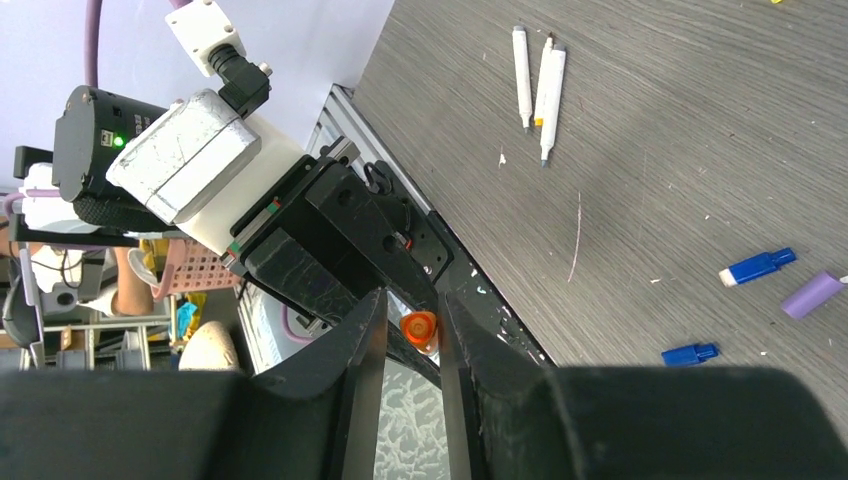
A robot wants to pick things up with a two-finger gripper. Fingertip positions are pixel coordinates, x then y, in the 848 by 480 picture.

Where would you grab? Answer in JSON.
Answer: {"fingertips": [[743, 243], [773, 293]]}

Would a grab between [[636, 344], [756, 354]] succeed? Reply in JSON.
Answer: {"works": true}

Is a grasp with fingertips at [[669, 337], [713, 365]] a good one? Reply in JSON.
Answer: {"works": false, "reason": "slips"}

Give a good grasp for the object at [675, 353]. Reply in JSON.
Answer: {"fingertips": [[687, 328], [694, 374]]}

